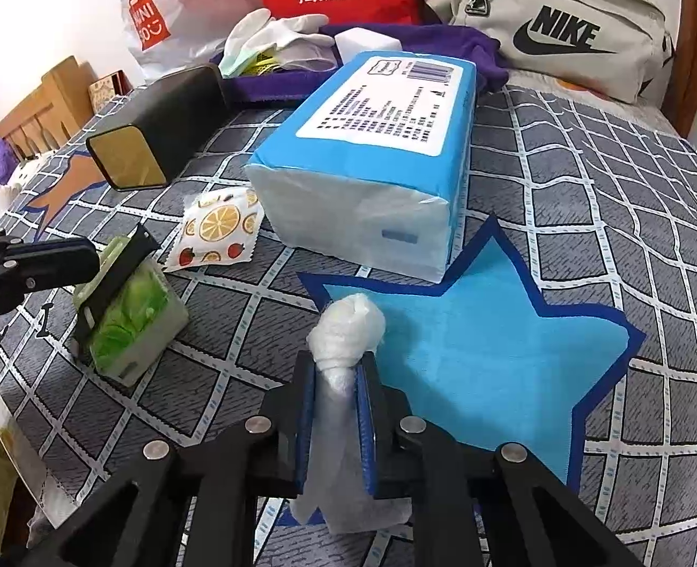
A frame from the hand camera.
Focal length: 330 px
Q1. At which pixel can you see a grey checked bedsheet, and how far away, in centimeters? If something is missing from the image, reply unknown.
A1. (597, 190), 16 centimeters

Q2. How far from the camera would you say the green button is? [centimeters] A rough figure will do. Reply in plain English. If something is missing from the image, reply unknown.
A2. unknown

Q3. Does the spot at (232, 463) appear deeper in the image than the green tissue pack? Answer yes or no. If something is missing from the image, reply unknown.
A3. no

